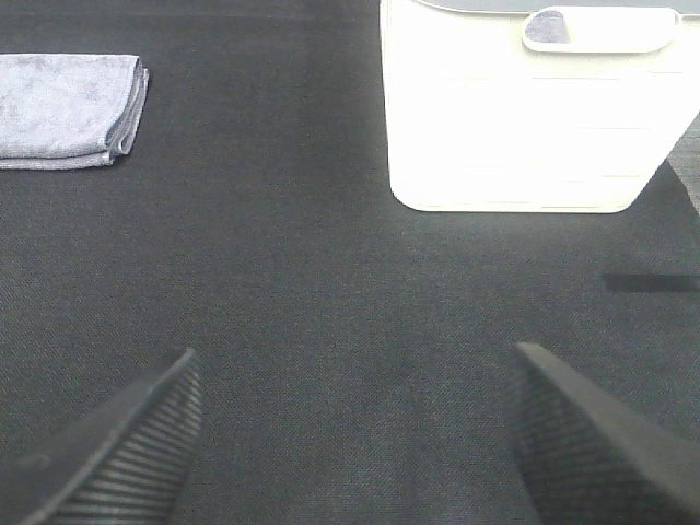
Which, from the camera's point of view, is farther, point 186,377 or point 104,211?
point 104,211

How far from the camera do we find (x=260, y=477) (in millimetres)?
343

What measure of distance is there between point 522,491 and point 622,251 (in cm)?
22.5

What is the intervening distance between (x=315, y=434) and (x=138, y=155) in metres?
0.319

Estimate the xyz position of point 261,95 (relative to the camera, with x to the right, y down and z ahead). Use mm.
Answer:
(-94, -158, 584)

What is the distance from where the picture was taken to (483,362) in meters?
0.394

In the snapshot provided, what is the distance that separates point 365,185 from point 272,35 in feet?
0.881

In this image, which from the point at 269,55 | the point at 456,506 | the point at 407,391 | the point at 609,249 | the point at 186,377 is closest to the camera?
the point at 186,377

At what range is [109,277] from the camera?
0.434 metres

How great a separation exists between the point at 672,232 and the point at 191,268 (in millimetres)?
405

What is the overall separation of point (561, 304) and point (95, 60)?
0.518 meters

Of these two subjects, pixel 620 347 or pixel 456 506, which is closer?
pixel 456 506

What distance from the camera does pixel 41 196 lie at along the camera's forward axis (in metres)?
0.487

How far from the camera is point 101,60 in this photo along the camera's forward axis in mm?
582

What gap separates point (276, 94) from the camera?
585 millimetres

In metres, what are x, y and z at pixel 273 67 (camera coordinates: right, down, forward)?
(-0.086, -0.198, 0.616)

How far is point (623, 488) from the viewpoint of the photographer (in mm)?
79

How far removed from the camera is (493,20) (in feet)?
1.063

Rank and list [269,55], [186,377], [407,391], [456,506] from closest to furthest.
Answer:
[186,377] < [456,506] < [407,391] < [269,55]

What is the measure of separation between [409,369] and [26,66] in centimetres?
50.2

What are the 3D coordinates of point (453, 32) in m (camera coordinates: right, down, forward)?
(0.062, -0.128, 0.333)

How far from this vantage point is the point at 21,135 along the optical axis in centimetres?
50.9

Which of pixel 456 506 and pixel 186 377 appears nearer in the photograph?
pixel 186 377
